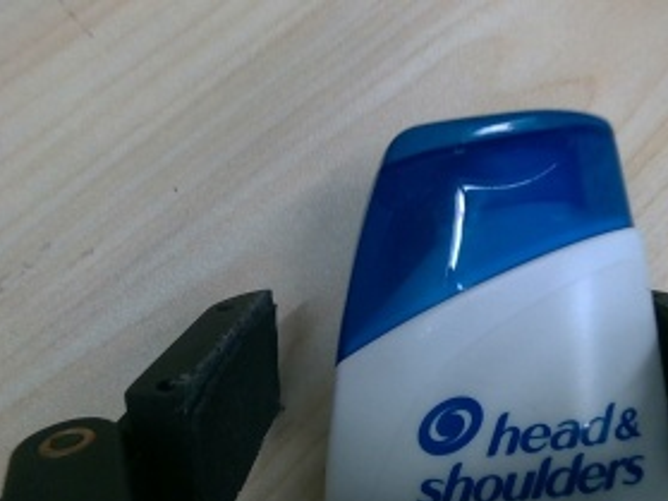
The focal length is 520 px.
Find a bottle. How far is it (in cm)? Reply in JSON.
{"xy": [501, 463], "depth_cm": 7.4}
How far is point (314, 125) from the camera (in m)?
0.115
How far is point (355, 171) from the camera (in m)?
0.114
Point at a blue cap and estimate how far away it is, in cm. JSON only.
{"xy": [499, 188], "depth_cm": 8.0}
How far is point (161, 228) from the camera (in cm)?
11.0
